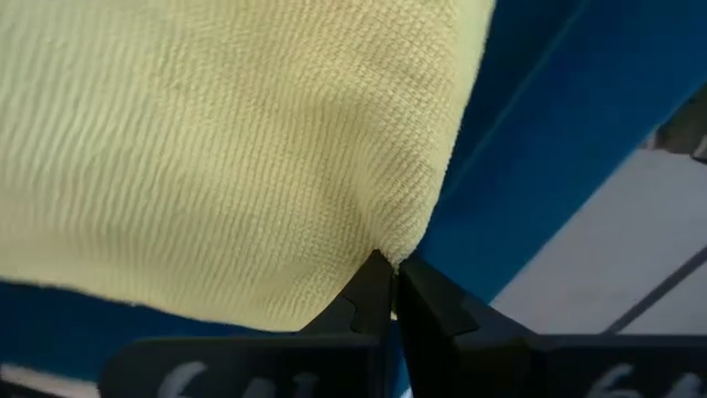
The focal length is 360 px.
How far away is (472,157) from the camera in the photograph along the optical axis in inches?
7.09

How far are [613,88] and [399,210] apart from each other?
0.391 feet

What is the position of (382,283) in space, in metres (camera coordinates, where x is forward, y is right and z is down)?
(0.080, 0.006, 0.018)

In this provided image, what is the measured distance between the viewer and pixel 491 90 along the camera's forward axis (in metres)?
0.17

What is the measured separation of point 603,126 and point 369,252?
0.12 m

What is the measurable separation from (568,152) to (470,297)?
0.12 m

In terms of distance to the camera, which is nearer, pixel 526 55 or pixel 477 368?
pixel 477 368

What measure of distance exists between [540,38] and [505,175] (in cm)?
6.2

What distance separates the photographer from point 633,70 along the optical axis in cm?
14.9

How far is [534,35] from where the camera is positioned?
0.508 ft

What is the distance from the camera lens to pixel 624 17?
0.15m

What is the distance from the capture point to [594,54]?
152mm

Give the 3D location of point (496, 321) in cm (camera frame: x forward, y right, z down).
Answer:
(6.3, 2.5, 2.1)

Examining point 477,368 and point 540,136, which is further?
point 540,136

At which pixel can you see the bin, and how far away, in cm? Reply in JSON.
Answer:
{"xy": [530, 166], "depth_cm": 16.9}

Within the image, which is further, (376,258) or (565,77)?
(565,77)

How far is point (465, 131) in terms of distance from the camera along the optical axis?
6.86 inches

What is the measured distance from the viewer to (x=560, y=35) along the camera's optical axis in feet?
0.51

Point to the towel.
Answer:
[210, 144]
